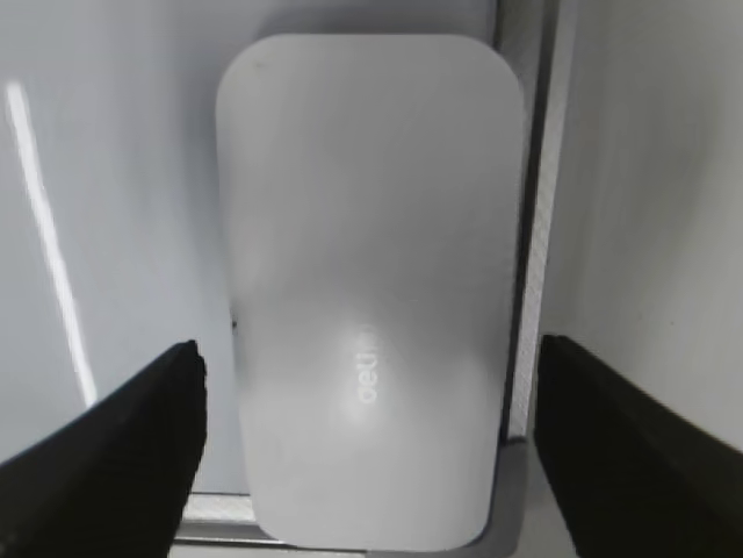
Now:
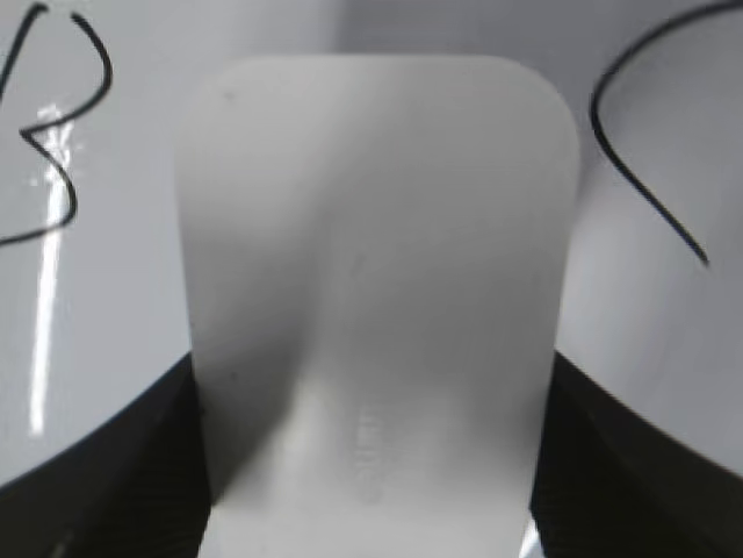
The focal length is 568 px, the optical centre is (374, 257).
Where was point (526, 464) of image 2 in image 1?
moved
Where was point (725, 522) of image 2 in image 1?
on the gripper
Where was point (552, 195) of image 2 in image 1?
moved
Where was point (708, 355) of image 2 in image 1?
out of view
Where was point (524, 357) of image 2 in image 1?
moved
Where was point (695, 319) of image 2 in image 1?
out of view
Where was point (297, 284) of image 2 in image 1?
out of view
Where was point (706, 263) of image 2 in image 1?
out of view
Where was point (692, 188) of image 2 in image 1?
out of view
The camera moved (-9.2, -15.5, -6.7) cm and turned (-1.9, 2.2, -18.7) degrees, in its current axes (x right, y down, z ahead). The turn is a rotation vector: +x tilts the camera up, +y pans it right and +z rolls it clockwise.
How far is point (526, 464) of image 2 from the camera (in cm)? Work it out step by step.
In image 1: it moved, so can't triangulate
Depth ≈ 10.5 cm
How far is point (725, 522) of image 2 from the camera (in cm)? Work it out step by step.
In image 1: it moves with the camera, so can't triangulate
Depth ≈ 6.1 cm
